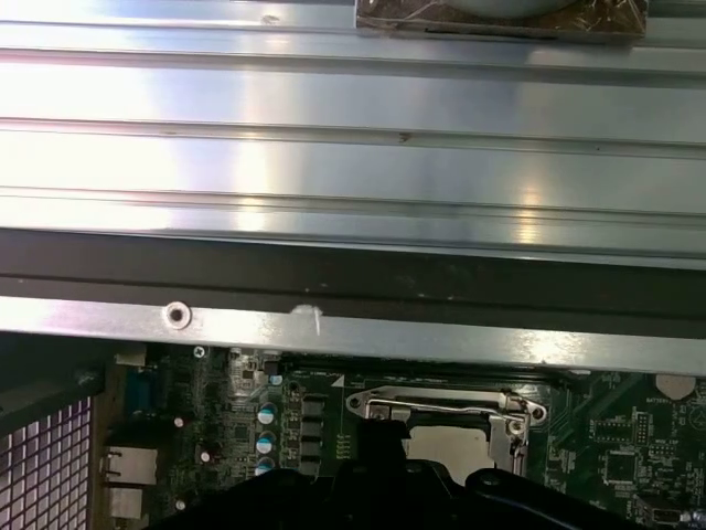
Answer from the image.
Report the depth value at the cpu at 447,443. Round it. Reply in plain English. Depth: 22 centimeters.
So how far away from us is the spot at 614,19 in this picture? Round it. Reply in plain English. Estimated at 24 centimeters.
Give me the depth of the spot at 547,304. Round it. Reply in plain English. The depth is 8 centimeters.
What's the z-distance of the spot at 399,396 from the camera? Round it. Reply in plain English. Depth: 23 centimeters.
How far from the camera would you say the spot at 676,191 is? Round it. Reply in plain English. 25 centimeters.
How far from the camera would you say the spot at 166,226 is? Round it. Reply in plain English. 25 centimeters or so.
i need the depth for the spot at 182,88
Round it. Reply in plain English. 24 centimeters from the camera.
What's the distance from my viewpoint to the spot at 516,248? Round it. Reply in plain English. It's 25 centimeters away.
